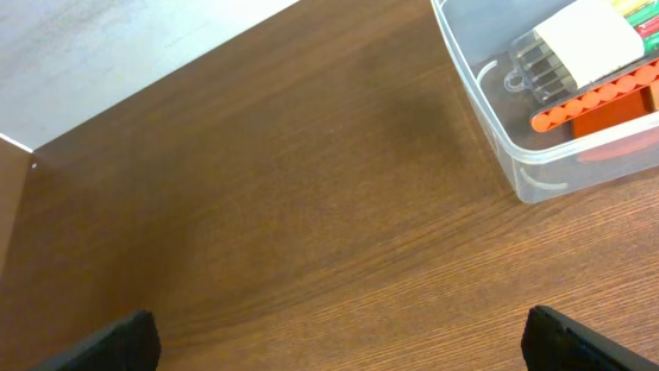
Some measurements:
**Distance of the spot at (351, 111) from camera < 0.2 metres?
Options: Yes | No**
No

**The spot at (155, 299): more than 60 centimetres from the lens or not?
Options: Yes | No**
No

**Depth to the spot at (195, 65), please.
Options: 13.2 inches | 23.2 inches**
23.2 inches

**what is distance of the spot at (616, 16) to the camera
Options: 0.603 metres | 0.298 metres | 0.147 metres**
0.298 metres

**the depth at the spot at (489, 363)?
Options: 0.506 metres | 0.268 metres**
0.268 metres

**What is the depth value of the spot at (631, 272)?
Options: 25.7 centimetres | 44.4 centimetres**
25.7 centimetres

